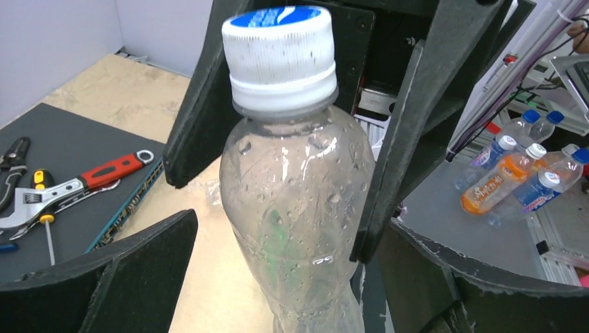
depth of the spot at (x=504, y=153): 0.693 m
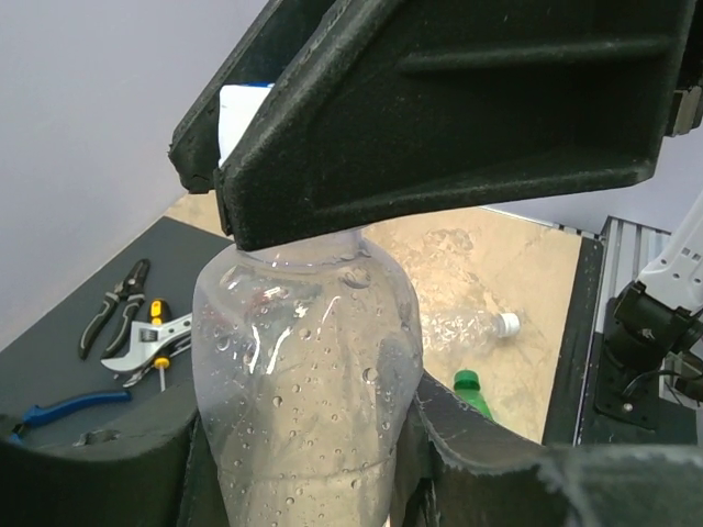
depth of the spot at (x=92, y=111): 0.670 m
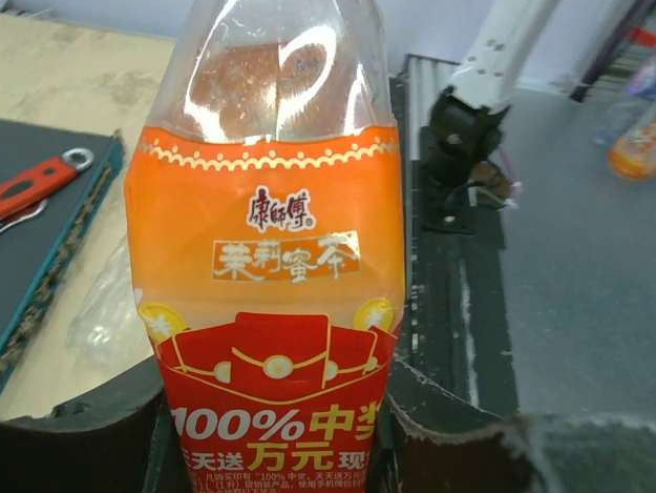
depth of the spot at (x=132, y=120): 0.645 m
